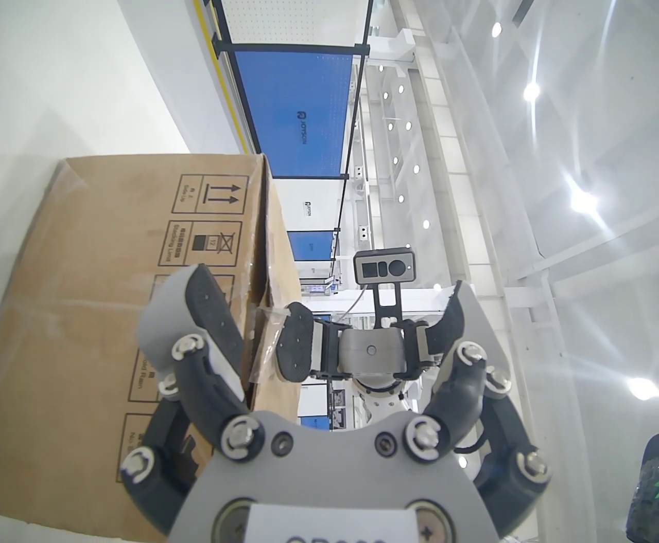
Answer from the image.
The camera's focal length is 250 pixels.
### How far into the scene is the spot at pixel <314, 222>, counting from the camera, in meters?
3.736 meters

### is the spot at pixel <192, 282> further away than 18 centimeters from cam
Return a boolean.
false

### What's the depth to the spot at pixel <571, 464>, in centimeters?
306.9 centimeters

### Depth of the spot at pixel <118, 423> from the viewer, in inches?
4.8 inches

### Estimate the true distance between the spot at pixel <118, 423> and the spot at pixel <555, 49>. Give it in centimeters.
580.5 centimeters

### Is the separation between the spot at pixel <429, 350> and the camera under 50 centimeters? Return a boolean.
true

